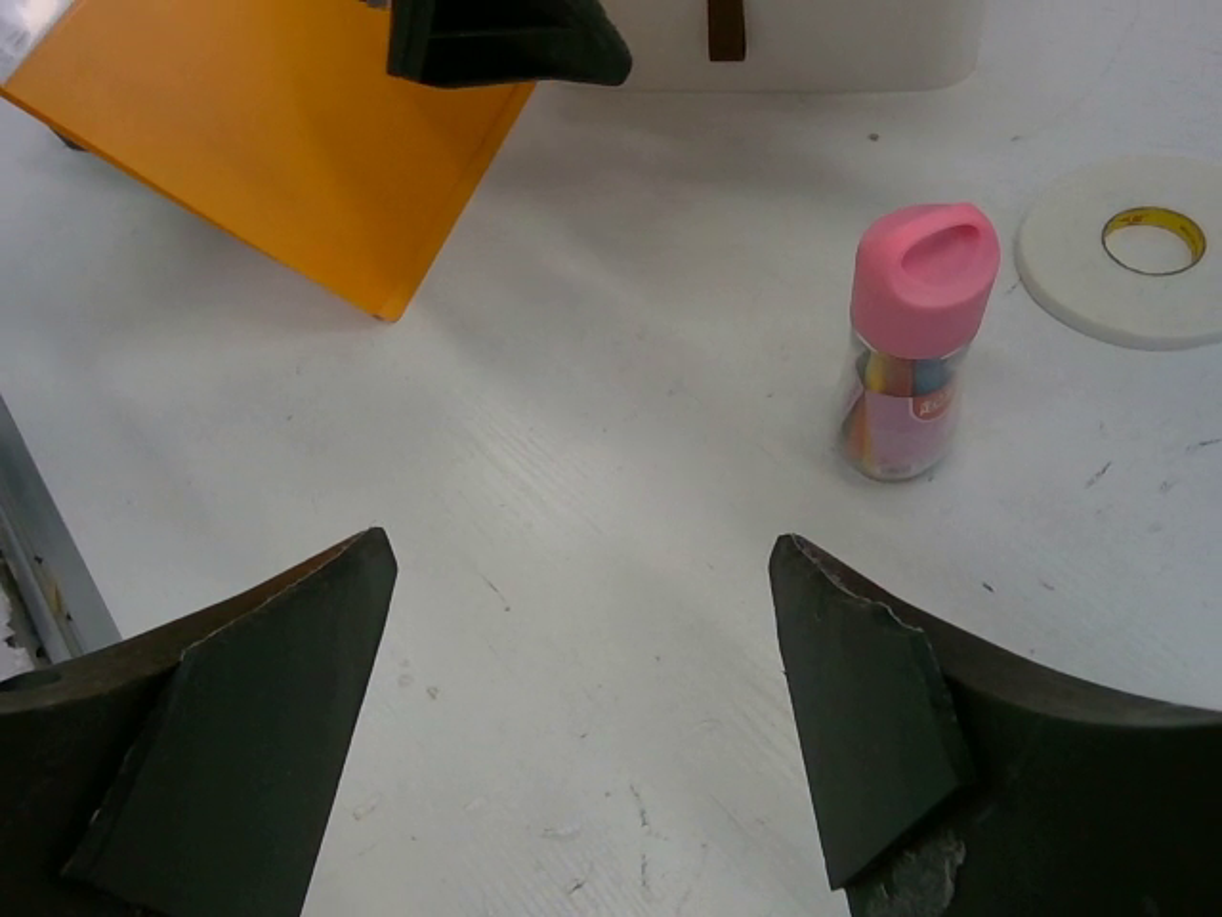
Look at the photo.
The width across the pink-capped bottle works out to 3.6 centimeters.
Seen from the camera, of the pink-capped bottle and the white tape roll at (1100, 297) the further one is the white tape roll.
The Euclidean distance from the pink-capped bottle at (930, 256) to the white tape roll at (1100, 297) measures 16.9 centimeters.
